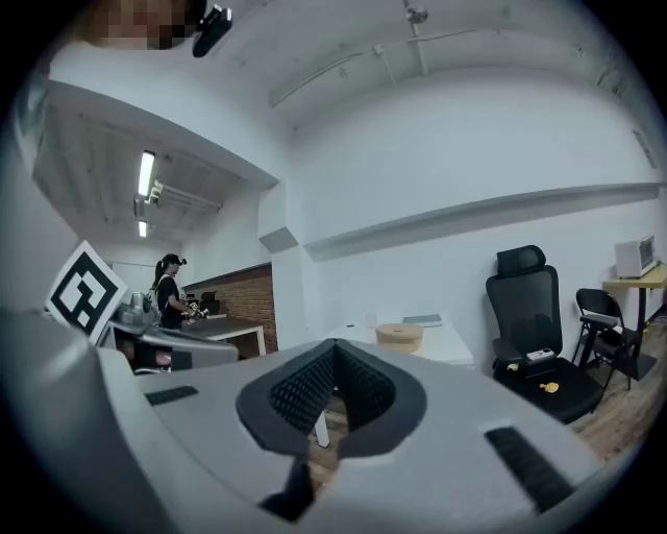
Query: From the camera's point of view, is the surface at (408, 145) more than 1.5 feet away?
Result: yes
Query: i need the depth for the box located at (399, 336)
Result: approx. 2.0 feet
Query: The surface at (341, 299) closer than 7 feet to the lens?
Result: yes
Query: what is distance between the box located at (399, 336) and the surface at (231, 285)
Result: approx. 8.6 feet
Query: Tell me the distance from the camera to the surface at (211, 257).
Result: approx. 8.6 feet
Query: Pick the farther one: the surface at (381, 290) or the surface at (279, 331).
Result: the surface at (279, 331)
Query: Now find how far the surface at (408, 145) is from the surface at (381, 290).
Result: approx. 3.9 feet
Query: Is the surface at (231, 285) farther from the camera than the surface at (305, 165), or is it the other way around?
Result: the surface at (231, 285)
